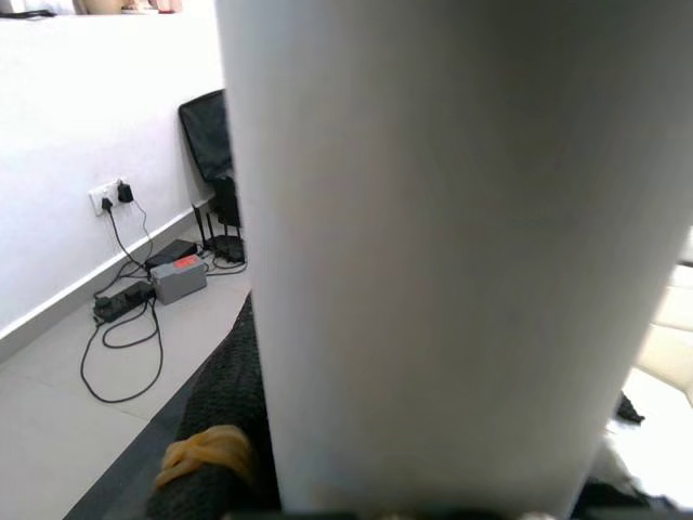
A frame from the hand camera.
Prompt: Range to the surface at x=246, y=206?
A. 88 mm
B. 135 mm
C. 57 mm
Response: C

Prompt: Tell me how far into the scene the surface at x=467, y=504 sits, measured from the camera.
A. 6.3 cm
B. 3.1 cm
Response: A

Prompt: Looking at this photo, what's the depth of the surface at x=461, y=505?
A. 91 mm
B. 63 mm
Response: B

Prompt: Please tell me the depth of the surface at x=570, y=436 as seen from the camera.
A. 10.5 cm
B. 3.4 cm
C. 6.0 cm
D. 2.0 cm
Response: C

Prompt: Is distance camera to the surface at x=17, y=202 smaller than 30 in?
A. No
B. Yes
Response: A

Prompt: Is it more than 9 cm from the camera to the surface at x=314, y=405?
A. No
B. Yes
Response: A

